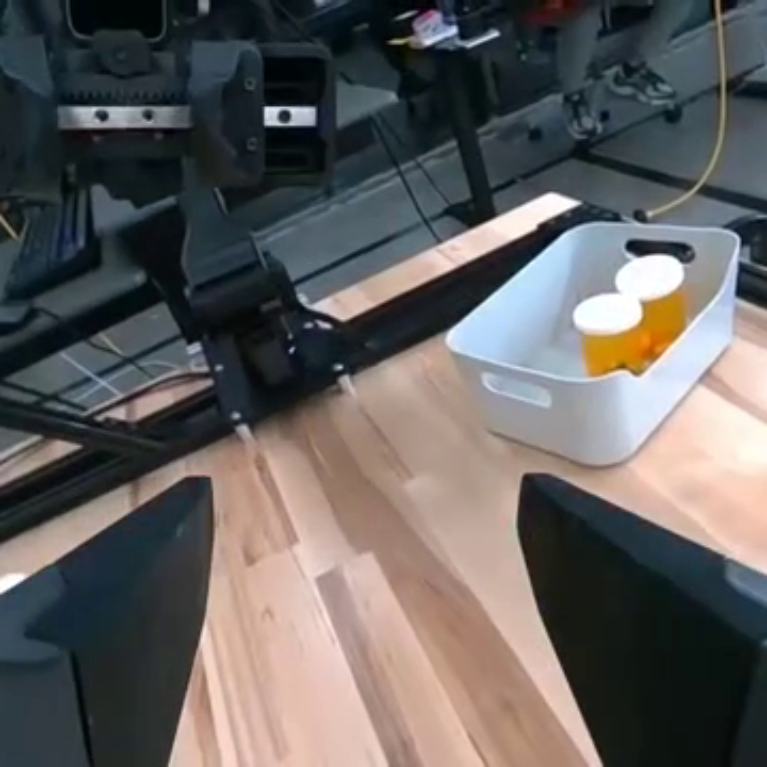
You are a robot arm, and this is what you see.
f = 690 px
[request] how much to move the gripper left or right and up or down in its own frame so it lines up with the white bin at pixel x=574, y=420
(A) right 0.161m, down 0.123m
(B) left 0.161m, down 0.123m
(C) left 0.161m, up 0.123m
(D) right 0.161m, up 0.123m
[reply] (A) right 0.161m, down 0.123m
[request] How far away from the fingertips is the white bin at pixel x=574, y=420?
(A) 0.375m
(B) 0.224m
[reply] (A) 0.375m
